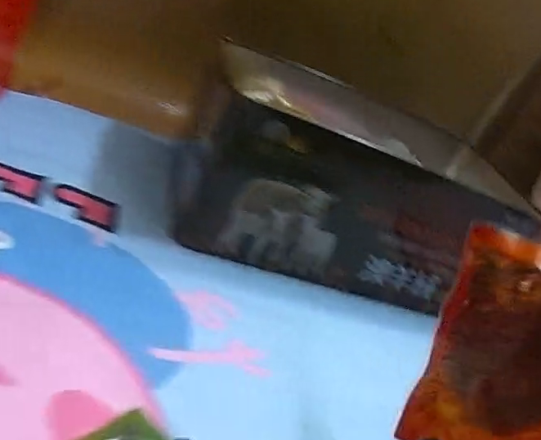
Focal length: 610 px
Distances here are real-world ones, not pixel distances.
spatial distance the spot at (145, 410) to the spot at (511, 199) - 0.25 metres
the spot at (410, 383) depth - 0.29 metres
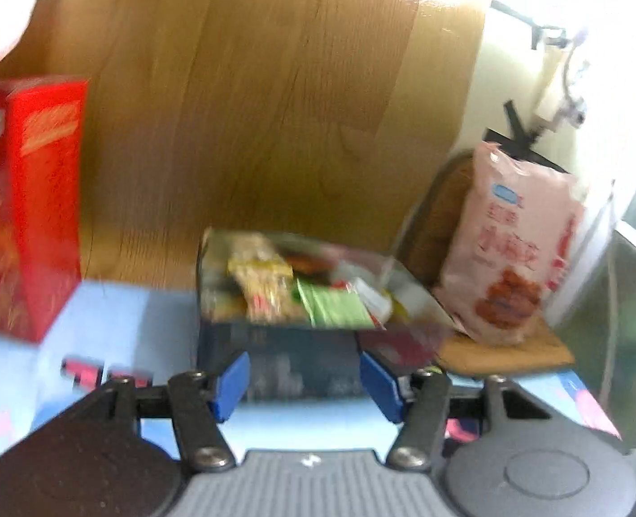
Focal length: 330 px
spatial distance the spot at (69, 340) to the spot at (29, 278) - 0.07 metres
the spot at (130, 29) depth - 0.20 metres
